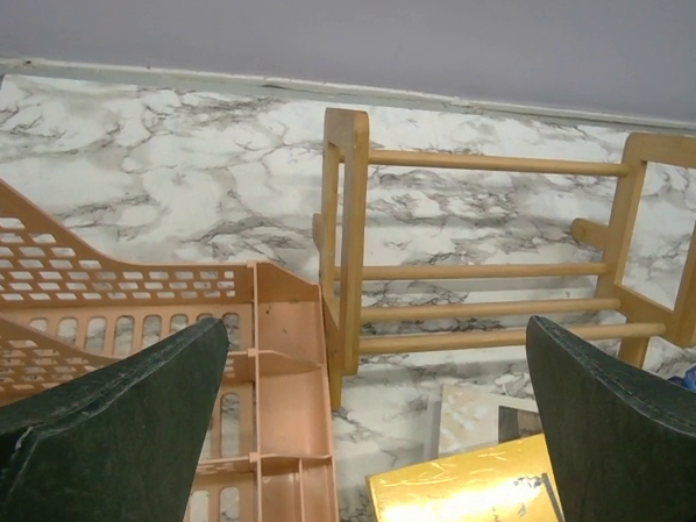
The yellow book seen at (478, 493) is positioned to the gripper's right.
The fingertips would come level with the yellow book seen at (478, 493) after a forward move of 0.043 m.
